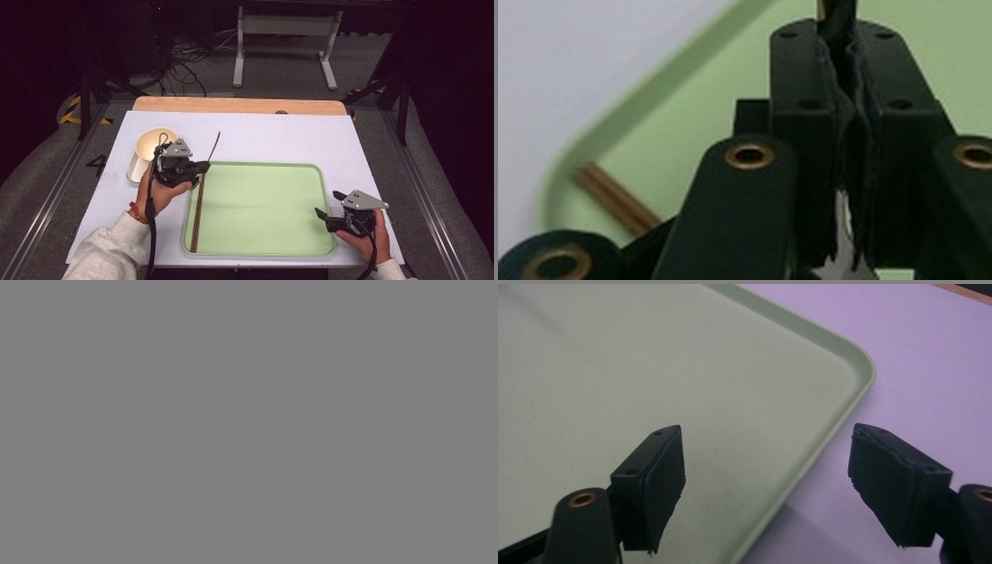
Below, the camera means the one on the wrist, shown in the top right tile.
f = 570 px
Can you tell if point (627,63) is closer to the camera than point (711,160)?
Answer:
no
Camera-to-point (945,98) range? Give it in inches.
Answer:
approx. 8.9 inches
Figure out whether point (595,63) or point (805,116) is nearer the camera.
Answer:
point (805,116)
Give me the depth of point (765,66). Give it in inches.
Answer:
approx. 9.2 inches
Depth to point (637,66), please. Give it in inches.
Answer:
approx. 9.4 inches
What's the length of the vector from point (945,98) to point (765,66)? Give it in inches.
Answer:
approx. 3.0 inches
